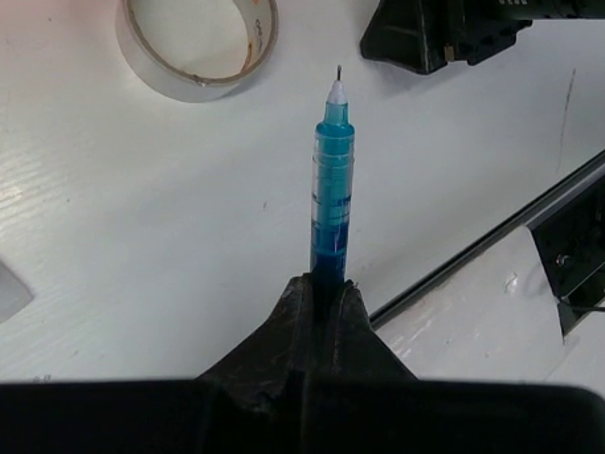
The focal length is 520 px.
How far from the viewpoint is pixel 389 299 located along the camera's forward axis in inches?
15.48

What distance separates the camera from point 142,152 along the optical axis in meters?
0.321

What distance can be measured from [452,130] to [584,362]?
27.4 centimetres

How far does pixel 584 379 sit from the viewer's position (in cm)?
48.7

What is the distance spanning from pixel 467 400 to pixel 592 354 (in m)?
0.549

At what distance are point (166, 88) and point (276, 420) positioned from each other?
289 mm

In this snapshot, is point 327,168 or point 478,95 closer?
point 327,168

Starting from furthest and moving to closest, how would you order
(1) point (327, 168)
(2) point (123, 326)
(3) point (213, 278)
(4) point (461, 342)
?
1. (4) point (461, 342)
2. (3) point (213, 278)
3. (2) point (123, 326)
4. (1) point (327, 168)

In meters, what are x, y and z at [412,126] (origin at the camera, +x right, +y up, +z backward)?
(0.085, 0.078, -0.397)

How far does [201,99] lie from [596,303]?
422 mm

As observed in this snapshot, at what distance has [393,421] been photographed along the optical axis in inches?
1.27

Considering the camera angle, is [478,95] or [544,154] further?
[544,154]

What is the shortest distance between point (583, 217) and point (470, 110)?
0.157 metres

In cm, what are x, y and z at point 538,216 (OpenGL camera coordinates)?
(21.0, 1.0, -44.6)

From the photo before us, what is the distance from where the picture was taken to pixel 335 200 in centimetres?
12.6

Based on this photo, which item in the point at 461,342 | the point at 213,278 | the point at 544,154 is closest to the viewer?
the point at 213,278

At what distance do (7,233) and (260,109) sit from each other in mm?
165

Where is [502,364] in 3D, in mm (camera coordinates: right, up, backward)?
(174, -120, -436)

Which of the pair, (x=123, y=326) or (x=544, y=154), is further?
(x=544, y=154)

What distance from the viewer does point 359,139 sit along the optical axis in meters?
0.380

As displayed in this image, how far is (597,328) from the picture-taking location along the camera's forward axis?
494 mm

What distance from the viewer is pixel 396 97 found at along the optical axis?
1.285ft

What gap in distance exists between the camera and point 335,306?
0.393ft
